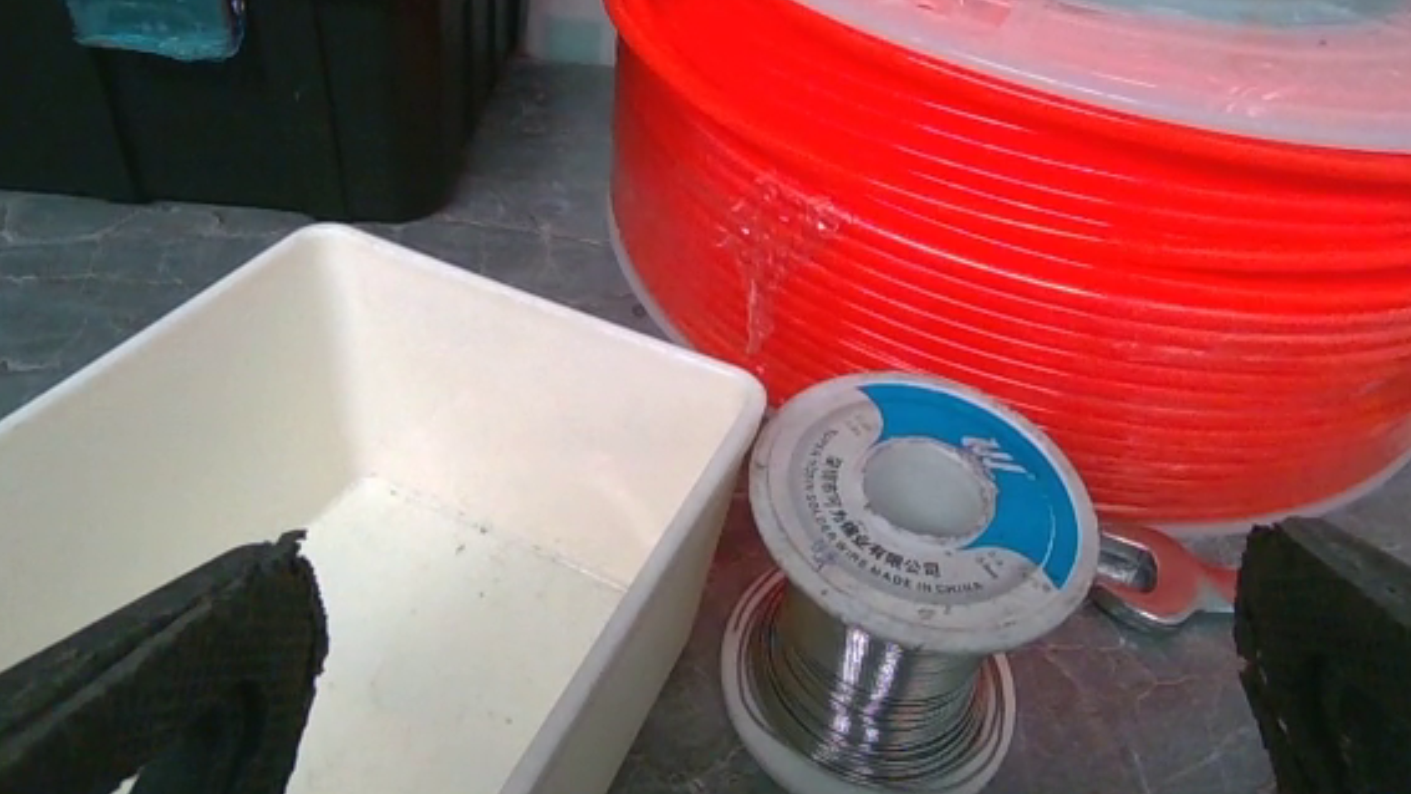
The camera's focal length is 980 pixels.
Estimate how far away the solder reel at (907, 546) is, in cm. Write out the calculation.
True size: about 8.7 cm
Opposite edges: (786, 786), (983, 397)
Size in the image = sqrt((983 - 786)^2 + (786 - 397)^2) = 436 px
Distance = focal length * true size / size in the image = 980 * 8.7 / 436 = 19.6 cm
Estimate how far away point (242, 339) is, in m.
0.197
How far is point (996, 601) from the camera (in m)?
0.166
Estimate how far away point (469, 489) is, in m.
0.236
